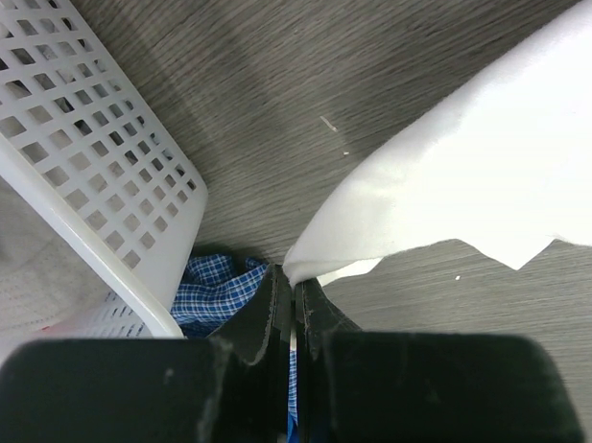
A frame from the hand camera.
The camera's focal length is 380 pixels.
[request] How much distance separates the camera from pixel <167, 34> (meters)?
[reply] 0.189
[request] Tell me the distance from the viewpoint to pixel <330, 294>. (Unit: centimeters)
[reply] 26.8
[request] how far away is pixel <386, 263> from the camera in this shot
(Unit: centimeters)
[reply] 23.4
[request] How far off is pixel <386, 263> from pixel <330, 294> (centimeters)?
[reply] 5.4
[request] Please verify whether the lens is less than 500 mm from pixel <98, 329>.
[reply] yes
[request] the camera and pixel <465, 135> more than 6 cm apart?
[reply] yes
